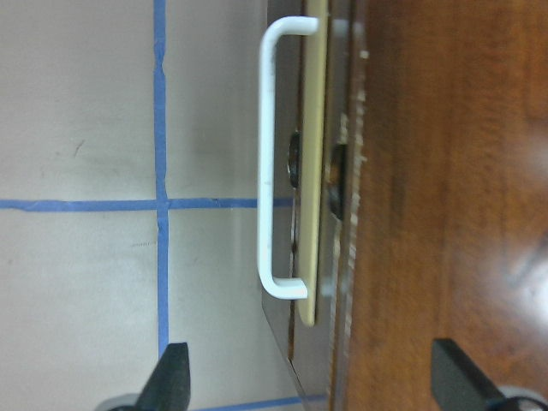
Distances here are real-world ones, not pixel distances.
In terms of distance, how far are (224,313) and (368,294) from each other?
0.249m

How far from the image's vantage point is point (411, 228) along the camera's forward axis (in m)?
0.201

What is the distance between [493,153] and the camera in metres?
0.205

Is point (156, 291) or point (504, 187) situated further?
point (156, 291)

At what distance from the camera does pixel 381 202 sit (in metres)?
0.193

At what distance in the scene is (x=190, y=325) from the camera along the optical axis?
0.414m

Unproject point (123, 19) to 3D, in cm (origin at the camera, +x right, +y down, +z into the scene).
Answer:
(-13.0, -15.7, 33.3)

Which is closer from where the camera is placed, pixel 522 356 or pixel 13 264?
pixel 522 356

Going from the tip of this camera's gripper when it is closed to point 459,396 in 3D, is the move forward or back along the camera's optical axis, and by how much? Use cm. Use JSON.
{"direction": "back", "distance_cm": 3.8}

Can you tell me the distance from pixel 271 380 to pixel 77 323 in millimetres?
218

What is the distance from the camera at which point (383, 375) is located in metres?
0.220

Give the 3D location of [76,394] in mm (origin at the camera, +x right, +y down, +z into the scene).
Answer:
(-205, 193, 402)

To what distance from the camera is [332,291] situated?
0.710 ft

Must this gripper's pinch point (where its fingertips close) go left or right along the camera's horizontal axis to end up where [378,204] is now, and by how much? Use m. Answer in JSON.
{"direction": "right", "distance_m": 0.037}

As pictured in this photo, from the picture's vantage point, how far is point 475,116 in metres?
0.197

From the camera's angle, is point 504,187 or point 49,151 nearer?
point 504,187

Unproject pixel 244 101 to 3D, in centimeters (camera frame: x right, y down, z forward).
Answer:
(-3.1, -9.7, 37.3)

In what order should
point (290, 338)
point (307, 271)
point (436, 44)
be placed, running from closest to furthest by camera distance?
point (436, 44) → point (307, 271) → point (290, 338)

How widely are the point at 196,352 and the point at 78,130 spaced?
0.251 metres

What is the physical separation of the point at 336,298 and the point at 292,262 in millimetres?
67

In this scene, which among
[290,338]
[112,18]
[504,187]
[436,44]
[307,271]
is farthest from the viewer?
[112,18]

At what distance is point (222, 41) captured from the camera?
35.6 centimetres

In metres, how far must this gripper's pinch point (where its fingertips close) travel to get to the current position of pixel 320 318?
0.078

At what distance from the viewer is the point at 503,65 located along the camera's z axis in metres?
0.195

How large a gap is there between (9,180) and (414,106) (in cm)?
33.6

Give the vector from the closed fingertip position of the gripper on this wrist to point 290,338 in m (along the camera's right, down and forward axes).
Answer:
(-0.002, 0.042, 0.137)

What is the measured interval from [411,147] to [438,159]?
0.017 metres
